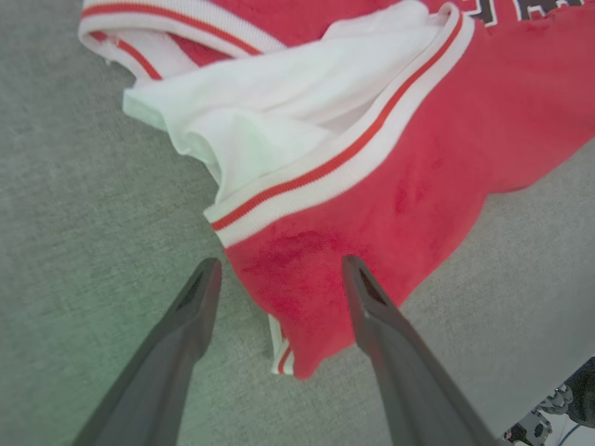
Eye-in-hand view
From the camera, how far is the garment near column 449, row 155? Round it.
15 cm
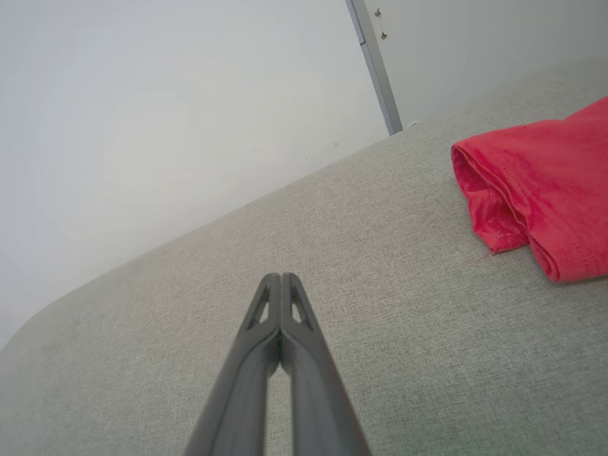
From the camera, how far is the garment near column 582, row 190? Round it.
18 cm
